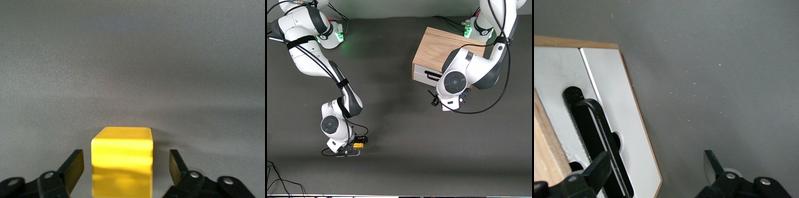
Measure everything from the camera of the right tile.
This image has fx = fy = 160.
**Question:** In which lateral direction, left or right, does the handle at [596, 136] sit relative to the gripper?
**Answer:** Aligning the TCP with the handle at [596, 136] requires a shift to the left.

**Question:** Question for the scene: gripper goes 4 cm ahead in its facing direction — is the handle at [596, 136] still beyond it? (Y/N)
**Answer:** Y

